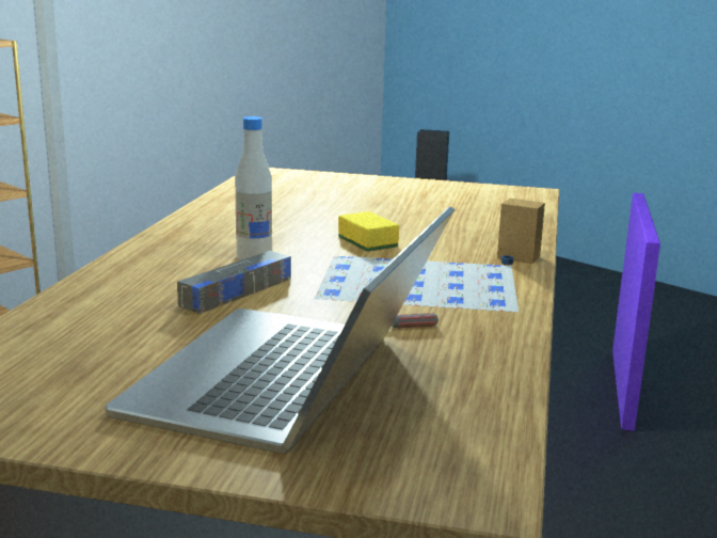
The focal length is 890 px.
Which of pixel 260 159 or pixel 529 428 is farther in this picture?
pixel 260 159

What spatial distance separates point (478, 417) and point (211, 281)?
463 millimetres

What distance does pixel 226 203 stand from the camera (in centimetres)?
181.1

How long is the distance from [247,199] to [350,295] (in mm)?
248

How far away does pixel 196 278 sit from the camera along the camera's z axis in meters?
1.260

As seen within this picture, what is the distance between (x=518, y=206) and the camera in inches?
57.70

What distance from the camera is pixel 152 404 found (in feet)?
3.123

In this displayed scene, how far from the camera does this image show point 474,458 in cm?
88.5

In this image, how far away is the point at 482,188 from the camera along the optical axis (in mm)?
1991

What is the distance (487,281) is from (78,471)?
0.741 meters

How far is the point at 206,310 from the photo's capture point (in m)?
1.242

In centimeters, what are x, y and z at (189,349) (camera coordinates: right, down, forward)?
(-20.8, 9.9, 108.9)

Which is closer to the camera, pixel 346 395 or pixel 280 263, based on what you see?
pixel 346 395

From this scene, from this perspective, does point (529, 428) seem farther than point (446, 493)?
Yes

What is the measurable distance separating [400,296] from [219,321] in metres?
0.287

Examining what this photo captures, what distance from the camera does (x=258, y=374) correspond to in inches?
40.39

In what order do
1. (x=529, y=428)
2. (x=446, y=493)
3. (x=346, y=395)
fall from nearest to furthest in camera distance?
1. (x=446, y=493)
2. (x=529, y=428)
3. (x=346, y=395)

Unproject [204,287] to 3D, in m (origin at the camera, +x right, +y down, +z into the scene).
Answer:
(-0.214, 0.026, 1.229)

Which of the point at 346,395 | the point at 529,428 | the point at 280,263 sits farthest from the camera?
the point at 280,263

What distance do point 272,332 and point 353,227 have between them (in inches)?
17.46

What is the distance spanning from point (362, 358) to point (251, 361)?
0.438ft

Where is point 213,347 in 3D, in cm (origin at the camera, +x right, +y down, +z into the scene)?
(-17.9, 9.7, 109.7)

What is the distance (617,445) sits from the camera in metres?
2.770
